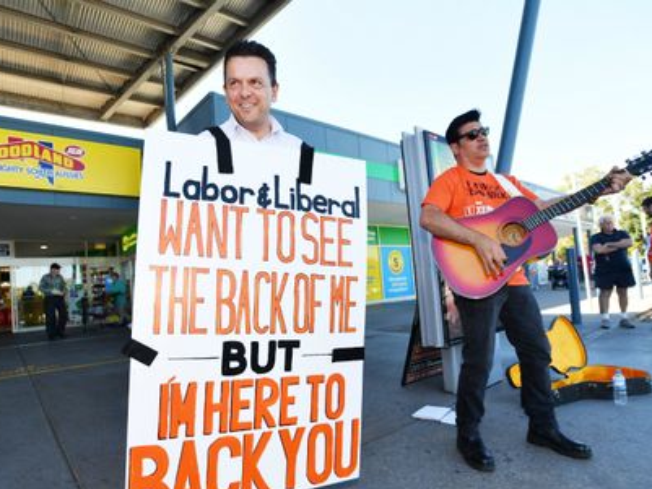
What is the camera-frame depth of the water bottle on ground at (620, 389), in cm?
273.7
